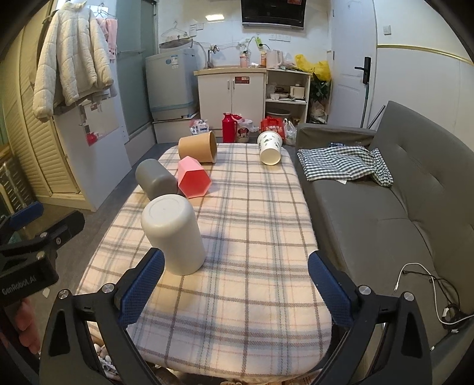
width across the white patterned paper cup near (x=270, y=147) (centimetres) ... 6.1
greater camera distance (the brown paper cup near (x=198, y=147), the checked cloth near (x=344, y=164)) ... checked cloth
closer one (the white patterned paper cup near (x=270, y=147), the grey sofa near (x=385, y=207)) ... white patterned paper cup
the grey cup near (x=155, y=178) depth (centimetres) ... 32.4
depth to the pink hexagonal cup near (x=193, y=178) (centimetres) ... 35.1
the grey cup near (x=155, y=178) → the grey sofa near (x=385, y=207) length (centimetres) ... 87.3
